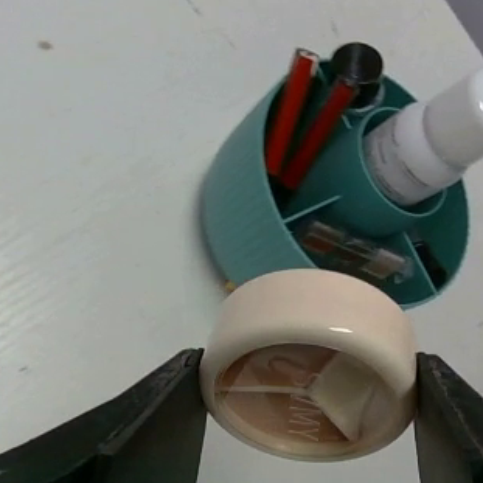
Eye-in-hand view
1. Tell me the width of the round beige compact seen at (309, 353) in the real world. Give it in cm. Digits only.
5
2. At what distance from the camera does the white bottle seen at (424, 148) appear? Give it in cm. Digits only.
28
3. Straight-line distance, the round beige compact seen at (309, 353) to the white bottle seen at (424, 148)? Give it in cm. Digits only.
18
